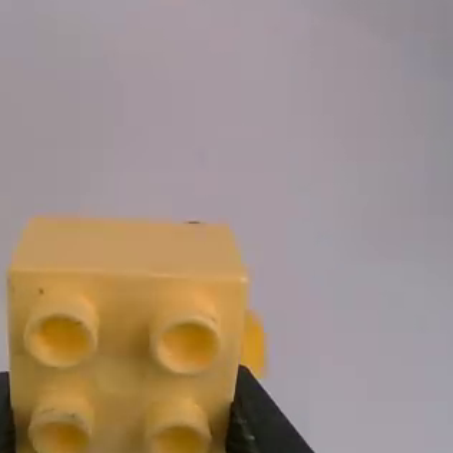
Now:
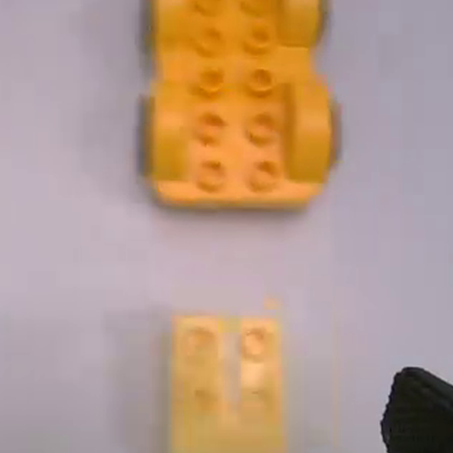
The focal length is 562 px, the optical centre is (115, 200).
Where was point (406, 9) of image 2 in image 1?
[312, 374]
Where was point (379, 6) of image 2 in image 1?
[293, 367]
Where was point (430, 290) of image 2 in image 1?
out of view
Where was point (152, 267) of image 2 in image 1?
out of view
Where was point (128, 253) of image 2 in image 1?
out of view
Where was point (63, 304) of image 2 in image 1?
out of view
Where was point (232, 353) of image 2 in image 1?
out of view
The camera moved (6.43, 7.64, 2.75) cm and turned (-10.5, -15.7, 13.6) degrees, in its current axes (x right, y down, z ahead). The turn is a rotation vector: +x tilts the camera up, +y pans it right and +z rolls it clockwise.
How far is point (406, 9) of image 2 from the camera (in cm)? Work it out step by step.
Match in image 1: (312, 374)
Lens distortion: small
With the camera's turn undone = (312, 374) rotated by (10.5, 15.7, -13.6) degrees = (526, 208)
Parallax in y = 208 - 9 = 199 px
Pixels from centre = 208 - 200 = 8 px
Depth = (focal length × move down - pixels from centre × move ahead) / parallax = (562 × 7.64 - 8 × 2.75) / 199 = (4293.68 - 22) / 199 = 4271.68 / 199 = 21.5 cm
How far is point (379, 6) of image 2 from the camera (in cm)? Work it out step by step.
Match in image 1: (293, 367)
Lens distortion: small
With the camera's turn undone = (293, 367) rotated by (10.5, 15.7, -13.6) degrees = (501, 205)
Parallax in y = 205 - 6 = 199 px
Pixels from centre = 205 - 200 = 5 px
Depth = (focal length × move down - pixels from centre × move ahead) / parallax = (562 × 7.64 - 5 × 2.75) / 199 = (4293.68 - 13.75) / 199 = 4279.93 / 199 = 21.5 cm
